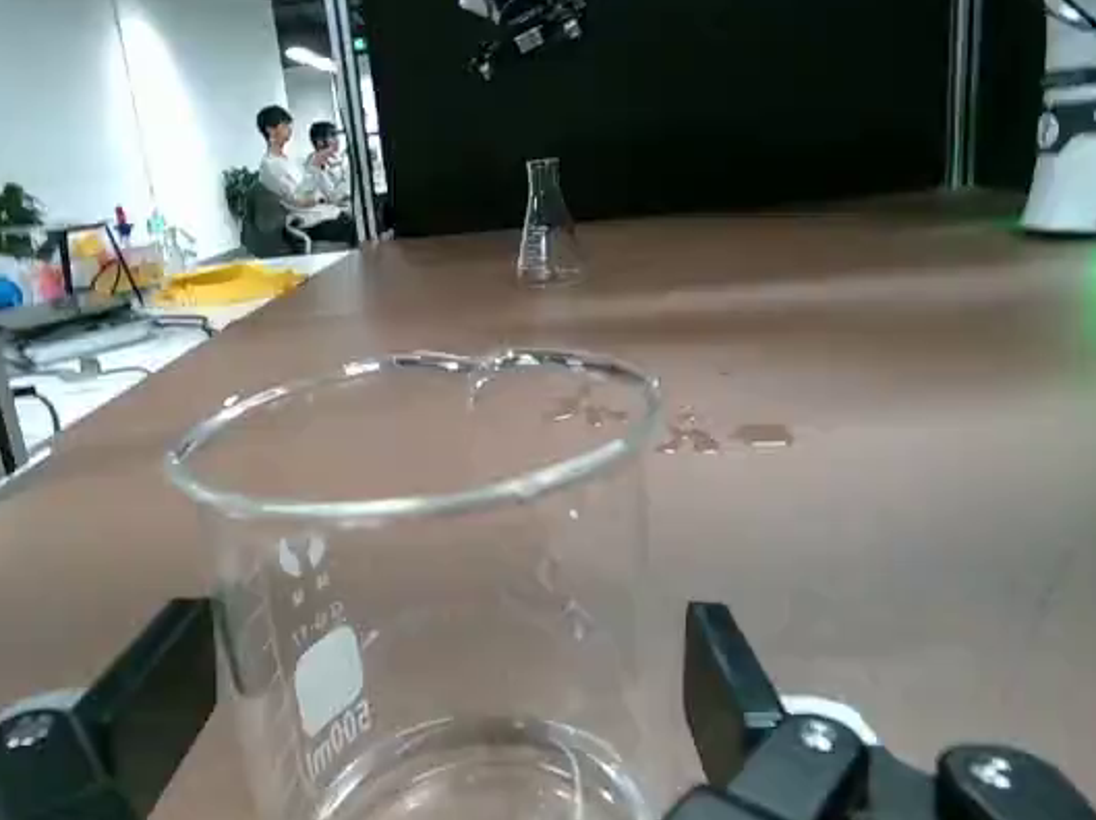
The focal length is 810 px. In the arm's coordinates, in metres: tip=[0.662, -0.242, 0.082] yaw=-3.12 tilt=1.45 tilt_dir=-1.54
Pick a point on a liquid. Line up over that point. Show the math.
Liquid: pixel (483, 775)
Spot straight below the gripper: (456, 611)
Error right in the image ~ -0.001 m
Error up in the image ~ 0.004 m
Image right, in the arm's axes = (cos(yaw), sin(yaw)) = (cos(-3.12), sin(-3.12)) = (-1.000, -0.022)
Image up, in the arm's axes = (-sin(yaw), cos(yaw)) = (0.022, -1.000)
Move = error right * image right + error up * image up = -0.001 * (-1.000, -0.022) + 0.004 * (0.022, -1.000) = (0.001, -0.004) m
New position = tip + move = (0.662, -0.242) + (0.001, -0.004) = (0.663, -0.246) m
Distance to move = sqrt(0.001**2 + (-0.004)**2) = 0.004 m
Lined up already (within 0.02 m)? 0.004 < 0.02, so yes
